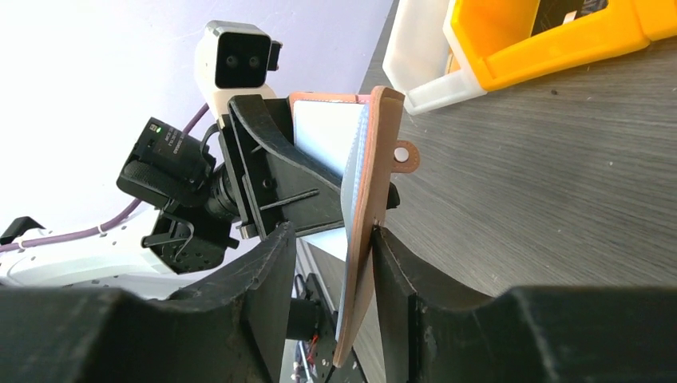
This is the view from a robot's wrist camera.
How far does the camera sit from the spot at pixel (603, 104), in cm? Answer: approx. 23.0 centimeters
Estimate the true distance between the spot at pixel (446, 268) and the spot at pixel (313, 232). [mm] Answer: approx. 174 millimeters
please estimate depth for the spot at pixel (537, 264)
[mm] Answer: approx. 244 millimeters
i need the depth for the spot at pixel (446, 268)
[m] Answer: approx. 0.327 meters
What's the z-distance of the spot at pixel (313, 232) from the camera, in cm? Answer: approx. 20.8 centimeters
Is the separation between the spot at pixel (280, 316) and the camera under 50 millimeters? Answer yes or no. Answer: no
